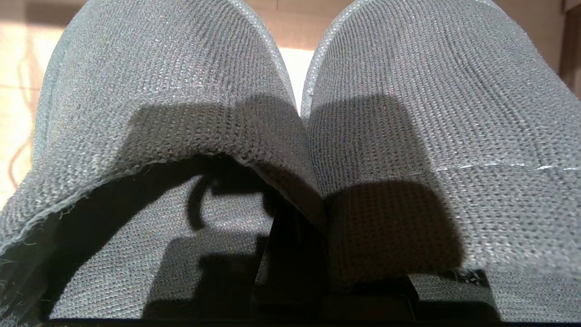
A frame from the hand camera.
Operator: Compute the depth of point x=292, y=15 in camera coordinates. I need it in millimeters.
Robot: Around 544 millimeters
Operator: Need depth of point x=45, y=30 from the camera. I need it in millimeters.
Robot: Around 542 millimeters
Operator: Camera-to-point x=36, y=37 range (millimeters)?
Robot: Around 542 millimeters
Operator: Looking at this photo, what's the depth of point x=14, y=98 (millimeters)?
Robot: Around 543 millimeters
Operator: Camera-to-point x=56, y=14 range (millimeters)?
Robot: Around 541 millimeters
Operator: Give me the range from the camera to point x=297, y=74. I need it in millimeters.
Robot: Around 538 millimeters
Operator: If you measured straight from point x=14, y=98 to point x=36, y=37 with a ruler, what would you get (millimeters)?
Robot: Around 122 millimeters
